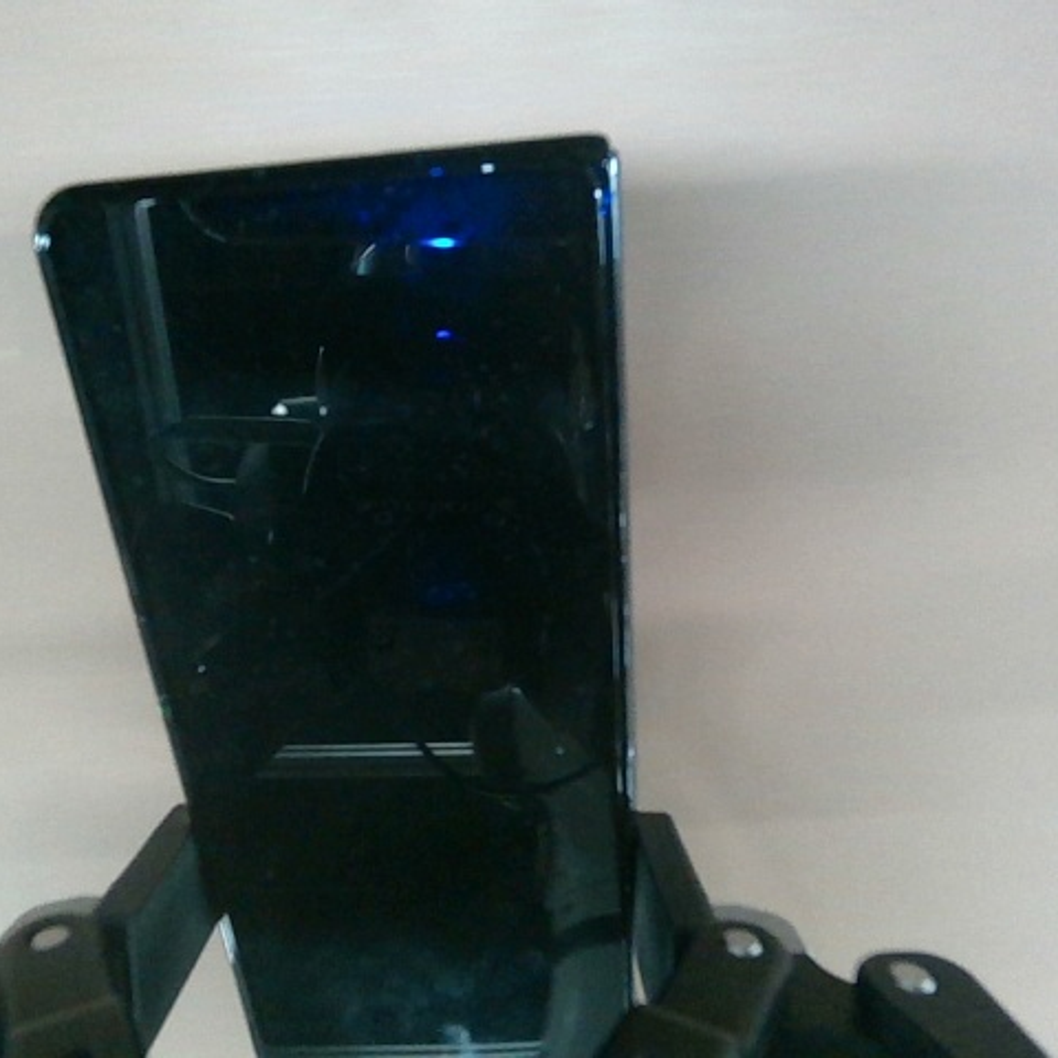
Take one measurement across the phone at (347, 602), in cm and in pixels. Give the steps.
Actual span: about 6.9 cm
Opposite edges: (135, 608), (627, 596)
Span in the image = sqrt((627 - 135)^2 + (608 - 596)^2) = 492 px
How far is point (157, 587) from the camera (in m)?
0.118
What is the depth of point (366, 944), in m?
0.143
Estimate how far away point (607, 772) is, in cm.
12.9
